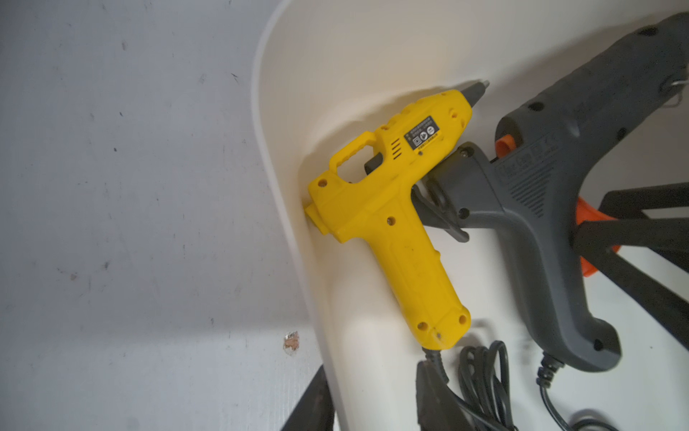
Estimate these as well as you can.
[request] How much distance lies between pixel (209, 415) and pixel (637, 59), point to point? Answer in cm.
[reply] 29.3 centimetres
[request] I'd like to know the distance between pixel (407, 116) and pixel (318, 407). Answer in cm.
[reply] 12.3 centimetres
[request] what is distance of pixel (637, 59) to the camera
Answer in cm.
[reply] 12.7 centimetres
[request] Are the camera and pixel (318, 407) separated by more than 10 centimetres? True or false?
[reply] false
